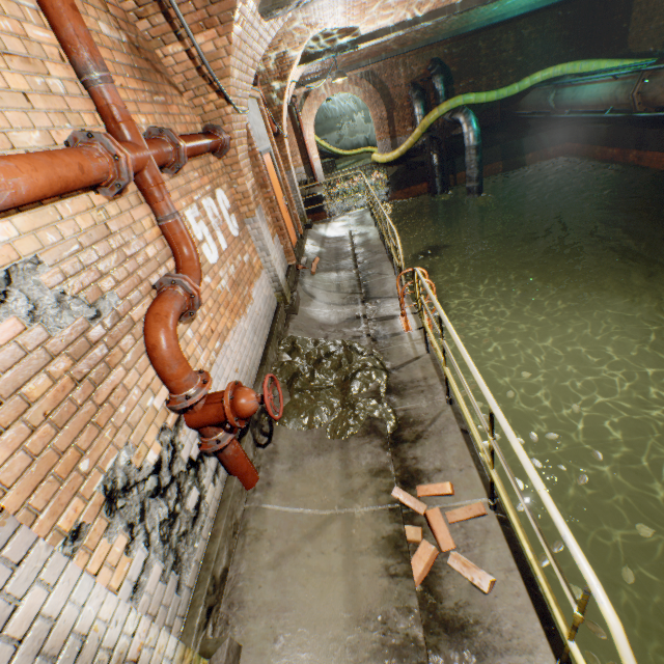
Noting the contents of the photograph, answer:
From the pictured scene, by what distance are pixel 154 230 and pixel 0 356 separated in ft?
5.28

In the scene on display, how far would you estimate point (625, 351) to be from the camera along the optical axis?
1046cm

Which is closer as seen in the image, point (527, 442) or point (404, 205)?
point (527, 442)

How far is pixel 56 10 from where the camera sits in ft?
6.77

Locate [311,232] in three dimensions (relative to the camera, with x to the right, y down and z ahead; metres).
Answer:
(-0.62, -3.01, 10.09)

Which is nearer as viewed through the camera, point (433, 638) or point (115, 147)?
point (115, 147)

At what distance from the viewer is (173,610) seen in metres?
2.07

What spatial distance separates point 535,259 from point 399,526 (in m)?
17.1

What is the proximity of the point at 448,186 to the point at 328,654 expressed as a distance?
18.1 m

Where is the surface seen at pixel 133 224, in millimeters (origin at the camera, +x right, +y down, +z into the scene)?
(-1501, -811, 2508)

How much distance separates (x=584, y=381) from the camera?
10.1m

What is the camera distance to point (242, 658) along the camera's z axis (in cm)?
214

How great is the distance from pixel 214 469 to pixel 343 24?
8.75 metres

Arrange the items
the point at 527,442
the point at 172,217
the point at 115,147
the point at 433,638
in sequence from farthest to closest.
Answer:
the point at 527,442, the point at 172,217, the point at 433,638, the point at 115,147

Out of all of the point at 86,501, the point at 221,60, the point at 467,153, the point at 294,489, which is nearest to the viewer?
the point at 86,501

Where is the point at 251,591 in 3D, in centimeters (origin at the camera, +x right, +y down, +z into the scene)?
(-59, 191, 244)

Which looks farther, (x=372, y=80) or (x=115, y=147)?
(x=372, y=80)

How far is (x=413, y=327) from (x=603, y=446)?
6692mm

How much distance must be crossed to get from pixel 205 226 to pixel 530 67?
781 inches

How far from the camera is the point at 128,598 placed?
1.79 m

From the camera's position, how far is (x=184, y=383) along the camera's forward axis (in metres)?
2.42

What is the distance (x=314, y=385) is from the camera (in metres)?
4.36

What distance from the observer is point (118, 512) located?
1845mm
